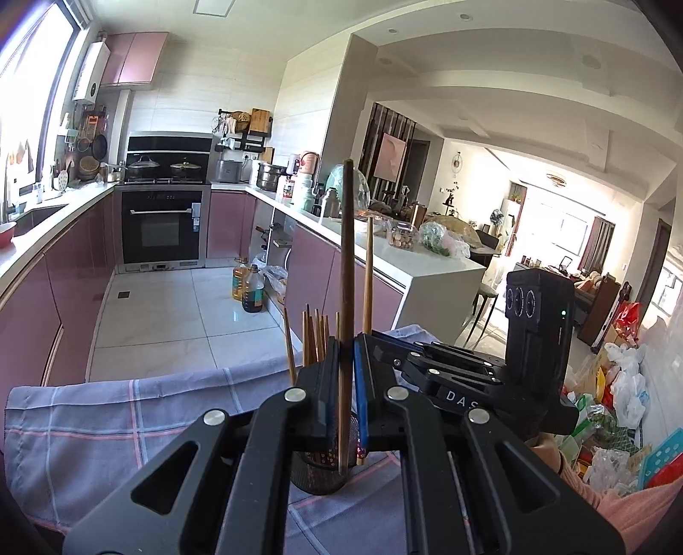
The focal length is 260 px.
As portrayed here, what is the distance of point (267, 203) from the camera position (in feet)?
5.933

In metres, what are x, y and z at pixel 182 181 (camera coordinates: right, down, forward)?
(-1.373, -0.809, 1.827)

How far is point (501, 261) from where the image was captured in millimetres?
4986

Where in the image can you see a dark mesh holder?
(318, 476)

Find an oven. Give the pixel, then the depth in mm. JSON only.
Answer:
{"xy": [162, 222], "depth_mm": 1791}

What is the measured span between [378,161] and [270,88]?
72.68 inches

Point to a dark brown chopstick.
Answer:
[347,265]

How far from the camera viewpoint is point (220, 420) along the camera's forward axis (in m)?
0.062

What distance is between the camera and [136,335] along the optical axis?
3.946 ft

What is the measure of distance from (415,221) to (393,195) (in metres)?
2.795

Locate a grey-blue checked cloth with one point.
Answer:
(128, 427)

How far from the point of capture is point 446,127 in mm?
3811

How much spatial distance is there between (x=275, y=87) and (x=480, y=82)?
2.073 m

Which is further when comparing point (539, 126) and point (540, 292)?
point (539, 126)

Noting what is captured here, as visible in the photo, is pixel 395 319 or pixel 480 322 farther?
pixel 480 322

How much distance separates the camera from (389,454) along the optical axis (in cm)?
30.5

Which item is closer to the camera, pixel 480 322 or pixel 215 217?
pixel 215 217

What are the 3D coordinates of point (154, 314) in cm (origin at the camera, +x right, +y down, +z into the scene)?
(-128.5, 26.2, 143.2)

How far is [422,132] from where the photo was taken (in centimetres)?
392.7

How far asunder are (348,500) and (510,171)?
22.423ft

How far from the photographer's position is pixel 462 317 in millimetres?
1176
